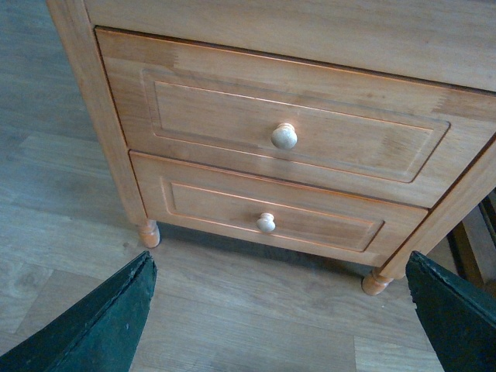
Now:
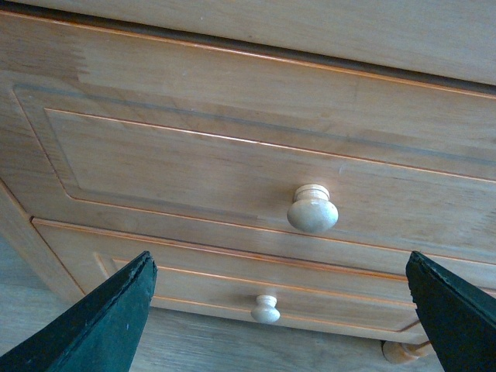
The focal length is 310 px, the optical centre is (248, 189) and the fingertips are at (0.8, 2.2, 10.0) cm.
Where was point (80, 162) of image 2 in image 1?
[165, 111]
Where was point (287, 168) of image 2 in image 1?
[271, 113]
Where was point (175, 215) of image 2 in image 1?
[212, 146]
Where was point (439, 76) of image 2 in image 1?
[332, 63]
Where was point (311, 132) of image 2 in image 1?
[280, 92]
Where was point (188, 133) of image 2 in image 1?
[222, 93]
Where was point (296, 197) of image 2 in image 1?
[276, 130]
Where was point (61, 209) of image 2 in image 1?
[148, 143]
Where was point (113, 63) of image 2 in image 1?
[190, 59]
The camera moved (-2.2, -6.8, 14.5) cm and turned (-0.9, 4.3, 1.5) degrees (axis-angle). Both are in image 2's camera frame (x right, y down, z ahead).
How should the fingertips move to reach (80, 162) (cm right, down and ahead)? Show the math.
In image 1: (165, 111)
Lens distortion: small
Without the rotation = (165, 111) rotated by (0.9, -4.3, -1.5) degrees = (137, 106)
Disparity in x = 137 − 80 = 57 px
Pixels from centre = 137 − 248 = -111 px
Depth = (focal length × move right − pixels from centre × move ahead) ÷ disparity = (310 × (-2.2) − (-111) × 14.5) ÷ 57 = (-682 − (-1609.5)) ÷ 57 = 927.5 ÷ 57 = 16.3 cm
Right of the camera = (x − centre x) × depth ÷ focal length = (80 − 248) × 16.3 ÷ 310 = -8.8 cm
Down from the camera = (y − centre y) × depth ÷ focal length = (162 − 189) × 16.3 ÷ 310 = -1.4 cm
From the fingertips = (right, down, depth) − fingertips = (-8.8, -1.4, 16.3) − (0.8, 2.2, 10.0) = (-9.6, -3.6, 6.3) cm
Between the fingers? no
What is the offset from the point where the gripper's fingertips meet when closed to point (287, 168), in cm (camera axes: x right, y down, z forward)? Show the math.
In image 1: (271, 113)
Lens distortion: small
Without the rotation = (271, 113) rotated by (0.9, -4.3, -1.5) degrees = (246, 108)
Disparity in y = 108 − 168 = -60 px
Pixels from centre = 108 − 189 = -81 px
Depth = (focal length × move down − pixels from centre × move ahead) ÷ disparity = (310 × (-6.8) − (-81) × 14.5) ÷ (-60) = (-2108 − (-1174.5)) ÷ (-60) = -933.5 ÷ (-60) = 15.6 cm
Right of the camera = (x − centre x) × depth ÷ focal length = (287 − 248) × 15.6 ÷ 310 = 2.0 cm
Down from the camera = (y − centre y) × depth ÷ focal length = (168 − 189) × 15.6 ÷ 310 = -1.1 cm
From the fingertips = (right, down, depth) − fingertips = (2.0, -1.1, 15.6) − (0.8, 2.2, 10.0) = (1.2, -3.3, 5.6) cm
Between the fingers? no
